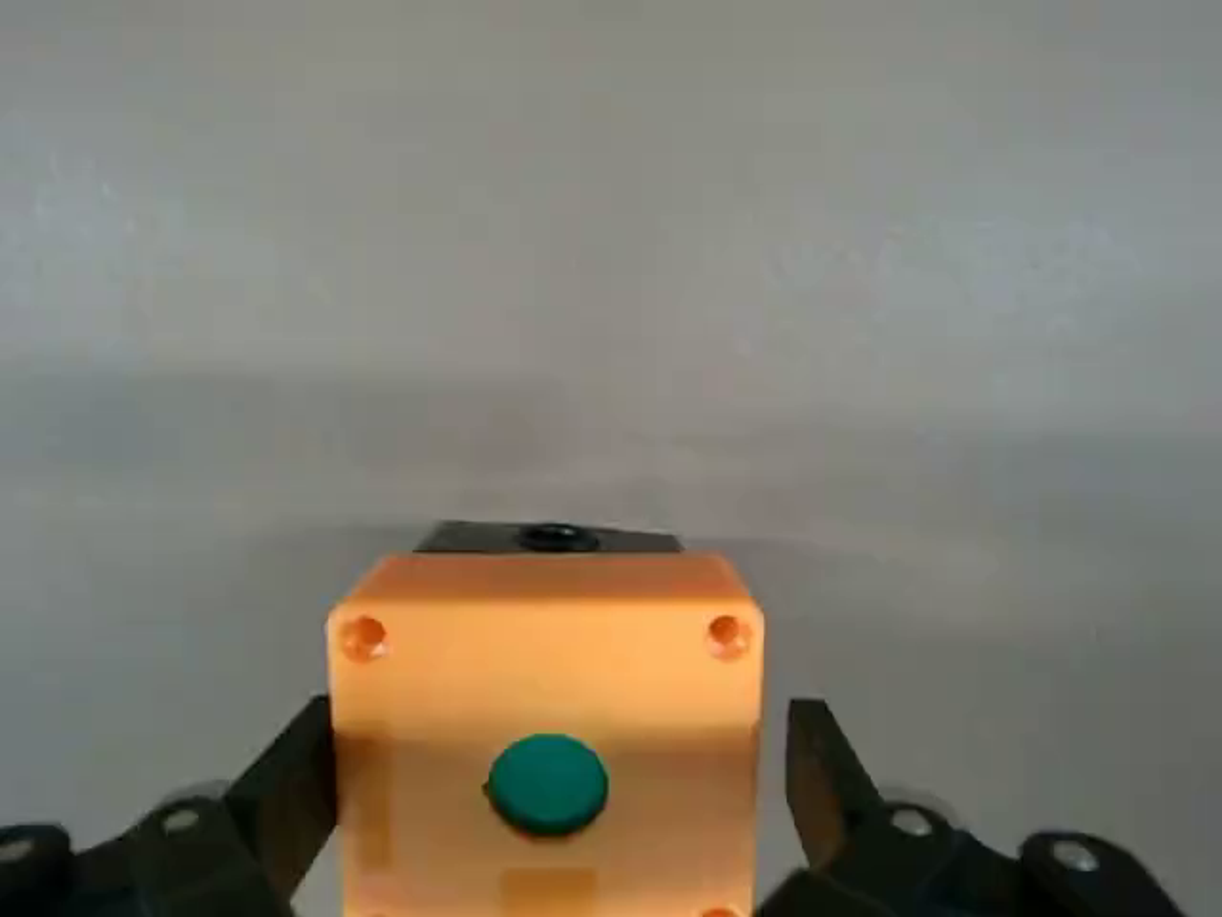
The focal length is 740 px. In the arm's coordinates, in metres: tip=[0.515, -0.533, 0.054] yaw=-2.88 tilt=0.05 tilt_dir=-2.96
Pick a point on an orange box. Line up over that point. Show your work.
Orange box: pixel (464, 654)
Spot straight below the gripper: (575, 709)
Offset right in the picture ≈ -0.017 m
Offset up in the picture ≈ 0.024 m
Picture right, in the arm's axes = (cos(yaw), sin(yaw)) = (cos(-2.88), sin(-2.88)) = (-0.966, -0.259)
Picture up, in the arm's axes = (-sin(yaw), cos(yaw)) = (0.259, -0.966)
Move = offset right · picture right + offset up · picture up = -0.017 · (-0.966, -0.259) + 0.024 · (0.259, -0.966) = (0.023, -0.019) m
New position = tip + move = (0.515, -0.533) + (0.023, -0.019) = (0.538, -0.552) m
Length of the move = √(0.023² + (-0.019)²) = 0.030 m
Lined up to begin with (within 0.02 m)? 0.030 ≥ 0.02, so no
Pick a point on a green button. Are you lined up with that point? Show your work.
Green button: pixel (548, 778)
Spot straight below the gripper: (575, 709)
Offset right in the picture ≈ -0.003 m
Offset up in the picture ≈ 0.004 m
Picture right, in the arm's axes = (cos(yaw), sin(yaw)) = (cos(-2.88), sin(-2.88)) = (-0.966, -0.259)
Picture up, in the arm's axes = (-sin(yaw), cos(yaw)) = (0.259, -0.966)
Move = offset right · picture right + offset up · picture up = -0.003 · (-0.966, -0.259) + 0.004 · (0.259, -0.966) = (0.004, -0.003) m
New position = tip + move = (0.515, -0.533) + (0.004, -0.003) = (0.519, -0.536) m
Length of the move = √(0.004² + (-0.003)²) = 0.005 m
Lined up (within 0.02 m)? 0.005 < 0.02, so yes
